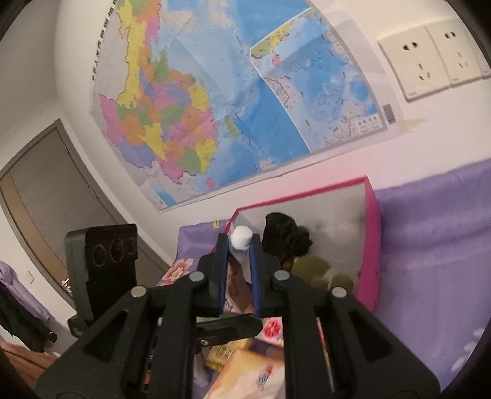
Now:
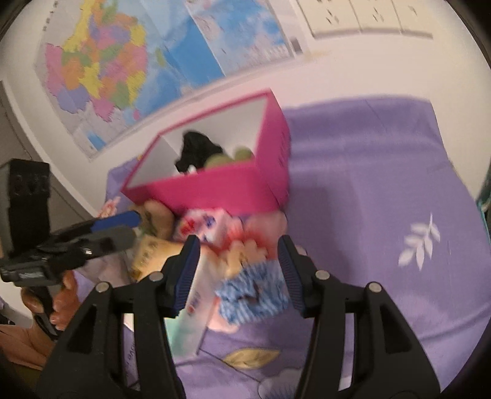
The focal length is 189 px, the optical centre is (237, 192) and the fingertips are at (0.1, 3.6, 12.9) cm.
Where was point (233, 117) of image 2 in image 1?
[322, 201]
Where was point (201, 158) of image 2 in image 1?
[288, 244]
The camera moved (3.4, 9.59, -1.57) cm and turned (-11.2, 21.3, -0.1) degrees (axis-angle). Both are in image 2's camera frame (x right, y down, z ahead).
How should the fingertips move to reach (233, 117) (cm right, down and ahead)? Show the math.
In image 1: (322, 201)
Lens distortion: too large to triangulate
Estimated depth ≈ 33.1 cm
Right of the camera ≈ -0.9 cm
Down from the camera ≈ -14.0 cm
Offset = (right, down, depth) − fingertips = (-0.9, -14.0, 33.1) − (0.1, 3.6, 12.9) = (-1.0, -17.6, 20.2) cm
Between the fingers? no
